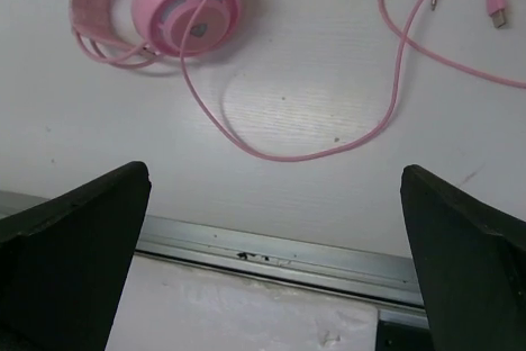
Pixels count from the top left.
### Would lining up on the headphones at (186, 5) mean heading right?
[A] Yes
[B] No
B

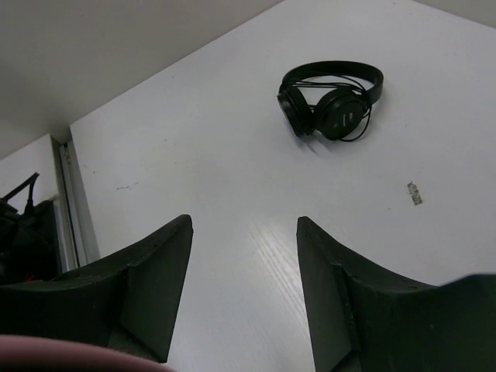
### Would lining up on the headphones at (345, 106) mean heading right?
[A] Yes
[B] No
A

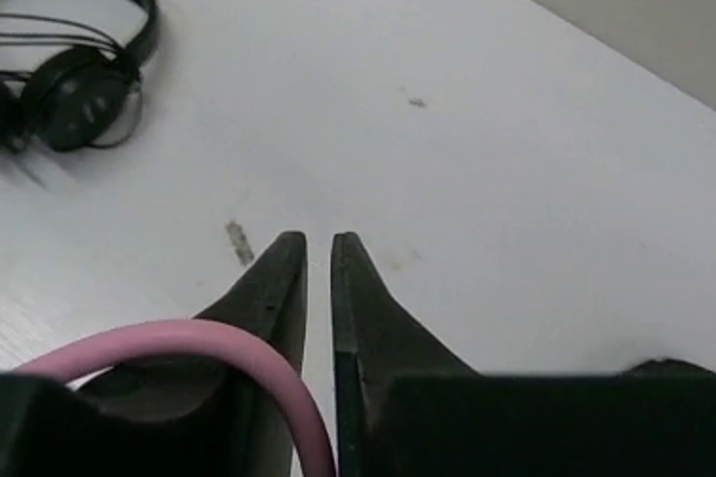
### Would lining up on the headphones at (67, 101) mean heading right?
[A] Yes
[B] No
B

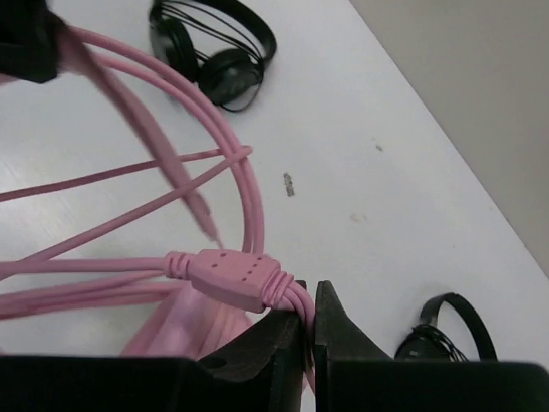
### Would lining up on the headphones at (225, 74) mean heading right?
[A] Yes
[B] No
B

